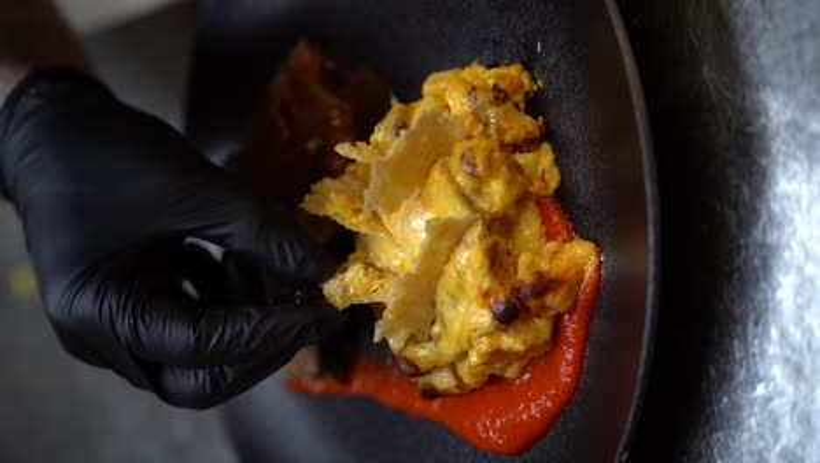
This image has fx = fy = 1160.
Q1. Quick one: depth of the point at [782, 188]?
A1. 383 mm

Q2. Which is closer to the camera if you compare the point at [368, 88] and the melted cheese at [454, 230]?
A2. the melted cheese at [454, 230]

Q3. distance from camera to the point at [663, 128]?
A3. 410 mm

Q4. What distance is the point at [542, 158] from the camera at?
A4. 423 mm

